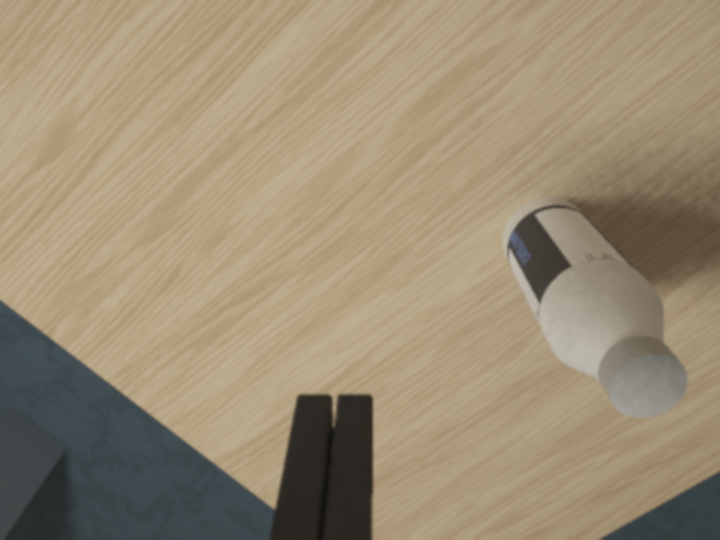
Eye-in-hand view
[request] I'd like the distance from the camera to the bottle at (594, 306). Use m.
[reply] 0.247 meters
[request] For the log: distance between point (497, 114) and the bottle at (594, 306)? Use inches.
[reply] 5.4 inches
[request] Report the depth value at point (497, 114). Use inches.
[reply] 13.1 inches
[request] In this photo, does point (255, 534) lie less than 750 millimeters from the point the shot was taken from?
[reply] no
